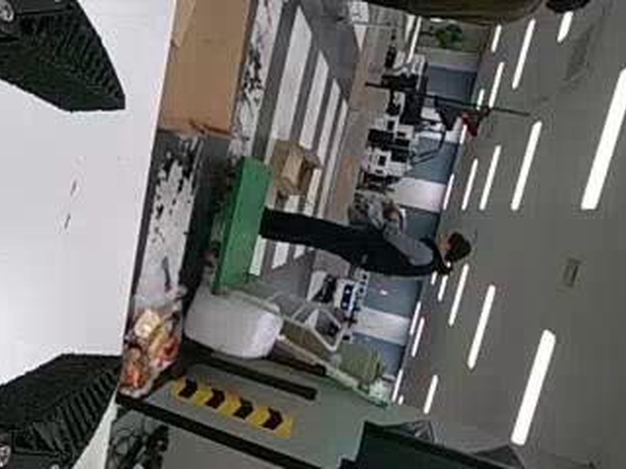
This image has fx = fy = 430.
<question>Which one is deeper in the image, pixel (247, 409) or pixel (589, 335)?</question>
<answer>Pixel (589, 335).</answer>
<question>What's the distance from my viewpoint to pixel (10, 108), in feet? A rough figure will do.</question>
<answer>1 foot.</answer>
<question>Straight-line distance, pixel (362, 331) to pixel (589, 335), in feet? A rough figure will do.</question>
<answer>27 feet.</answer>
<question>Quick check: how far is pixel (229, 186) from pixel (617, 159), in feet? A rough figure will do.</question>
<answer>11 feet.</answer>
